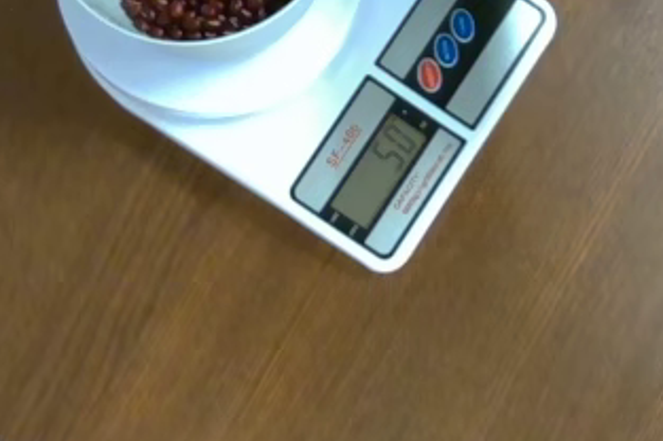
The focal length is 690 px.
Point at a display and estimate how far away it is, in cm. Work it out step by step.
Position in the image: (397, 147)
Endpoints: (348, 217), (410, 124)
Span in pixels = √((410 - 348)² + (217 - 124)²) = 112 px
True span ≈ 5.2 cm
Distance from the camera = focal length · true span / span in pixels = 690 · 5.2 / 112 = 32.0 cm
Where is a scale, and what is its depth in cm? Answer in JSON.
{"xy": [344, 119], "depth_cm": 31.9}
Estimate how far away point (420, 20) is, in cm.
32.3
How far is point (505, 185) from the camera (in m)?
0.335
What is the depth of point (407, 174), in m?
0.320
